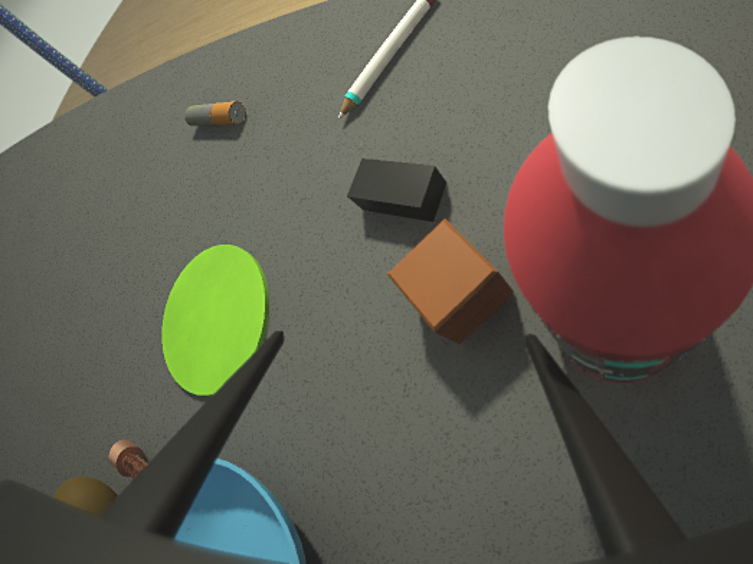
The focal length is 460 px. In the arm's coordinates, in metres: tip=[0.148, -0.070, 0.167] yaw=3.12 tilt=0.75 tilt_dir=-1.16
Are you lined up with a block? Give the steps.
Block: at (449, 282)
Where the gripper would land if it went straight down: (473, 366)
Error right in the picture ≈ 0.001 m
Error up in the picture ≈ 0.030 m
Picture right, in the arm's axes = (cos(yaw), sin(yaw)) = (cos(3.12), sin(3.12)) = (-1.000, 0.022)
Picture up, in the arm's axes = (-sin(yaw), cos(yaw)) = (-0.022, -1.000)
Move = error right × picture right + error up × picture up = 0.001 × (-1.000, 0.022) + 0.030 × (-0.022, -1.000) = (-0.002, -0.030) m
Goal = tip + move = (0.148, -0.070) + (-0.002, -0.030) = (0.146, -0.100) m
Distance to move = √((-0.002)² + (-0.030)²) = 0.030 m
Lined up (within 0.02 m)? 0.030 ≥ 0.02, so no
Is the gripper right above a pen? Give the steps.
Pen: at (388, 51)
Where the gripper would land if it went straight down: (473, 366)
Error right in the picture ≈ -0.047 m
Error up in the picture ≈ 0.202 m
Picture right, in the arm's axes = (cos(yaw), sin(yaw)) = (cos(3.12), sin(3.12)) = (-1.000, 0.022)
Picture up, in the arm's axes = (-sin(yaw), cos(yaw)) = (-0.022, -1.000)
Move = error right × picture right + error up × picture up = -0.047 × (-1.000, 0.022) + 0.202 × (-0.022, -1.000) = (0.043, -0.203) m
Goal = tip + move = (0.148, -0.070) + (0.043, -0.203) = (0.191, -0.273) m
Distance to move = √(0.043² + (-0.203)²) = 0.208 m
Lined up (within 0.02 m)? 0.208 ≥ 0.02, so no
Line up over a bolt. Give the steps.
Bolt: at (127, 458)
Where the gripper would land if it went straight down: (473, 366)
Error right in the picture ≈ -0.228 m
Error up in the picture ≈ -0.071 m
Picture right, in the arm's axes = (cos(yaw), sin(yaw)) = (cos(3.12), sin(3.12)) = (-1.000, 0.022)
Picture up, in the arm's axes = (-sin(yaw), cos(yaw)) = (-0.022, -1.000)
Move = error right × picture right + error up × picture up = -0.228 × (-1.000, 0.022) + (-0.071) × (-0.022, -1.000) = (0.230, 0.066) m
Goal = tip + move = (0.148, -0.070) + (0.230, 0.066) = (0.378, -0.004) m
Distance to move = √(0.230² + 0.066²) = 0.239 m
Already lined up (within 0.02 m)? 0.239 ≥ 0.02, so no
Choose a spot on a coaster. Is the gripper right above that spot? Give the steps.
Coaster: at (215, 318)
Where the gripper would land if it went straight down: (473, 366)
Error right in the picture ≈ -0.164 m
Error up in the picture ≈ 0.030 m
Picture right, in the arm's axes = (cos(yaw), sin(yaw)) = (cos(3.12), sin(3.12)) = (-1.000, 0.022)
Picture up, in the arm's axes = (-sin(yaw), cos(yaw)) = (-0.022, -1.000)
Move = error right × picture right + error up × picture up = -0.164 × (-1.000, 0.022) + 0.030 × (-0.022, -1.000) = (0.163, -0.034) m
Goal = tip + move = (0.148, -0.070) + (0.163, -0.034) = (0.311, -0.104) m
Distance to move = √(0.163² + (-0.034)²) = 0.167 m
Lined up (within 0.02 m)? 0.167 ≥ 0.02, so no
